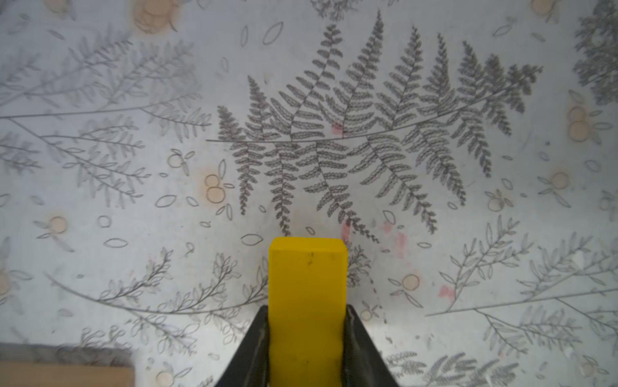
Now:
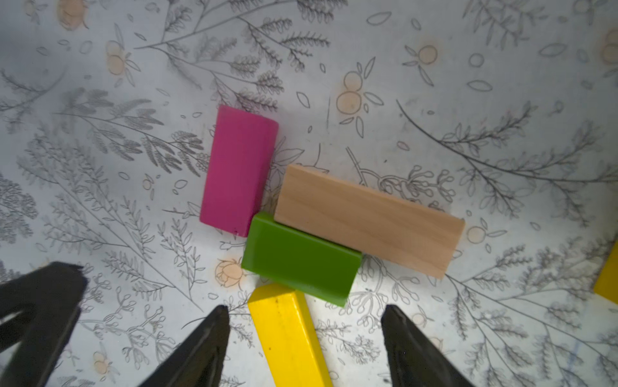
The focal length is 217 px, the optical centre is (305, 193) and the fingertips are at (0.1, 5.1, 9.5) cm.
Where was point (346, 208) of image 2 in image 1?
out of view
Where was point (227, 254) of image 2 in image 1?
out of view
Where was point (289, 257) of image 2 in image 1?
out of view
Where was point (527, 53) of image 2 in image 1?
[145, 208]
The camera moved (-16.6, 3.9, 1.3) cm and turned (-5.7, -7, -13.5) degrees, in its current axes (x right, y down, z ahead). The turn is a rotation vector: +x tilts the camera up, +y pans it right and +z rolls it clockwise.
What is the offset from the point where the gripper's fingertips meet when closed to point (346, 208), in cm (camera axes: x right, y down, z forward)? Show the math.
Match in image 1: out of view, so can't triangulate
Depth by eye ≈ 10.9 cm
Right of the camera = (x - centre x) × depth / focal length = (346 - 305) × 10.9 / 217 = 2.1 cm
Down from the camera = (y - centre y) × depth / focal length = (208 - 193) × 10.9 / 217 = 0.8 cm
From the fingertips = (right, down, depth) - fingertips = (2.1, 0.8, 10.9) - (0.1, 5.1, 9.5) = (2.0, -4.3, 1.4) cm
Between the fingers? no
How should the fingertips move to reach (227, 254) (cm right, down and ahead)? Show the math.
Match in image 1: out of view, so can't triangulate
Depth by eye ≈ 13.6 cm
Right of the camera ≈ -4.9 cm
Down from the camera ≈ 3.6 cm
From the fingertips = (right, down, depth) - fingertips = (-4.9, 3.6, 13.6) - (0.1, 5.1, 9.5) = (-5.0, -1.5, 4.1) cm
Between the fingers? no
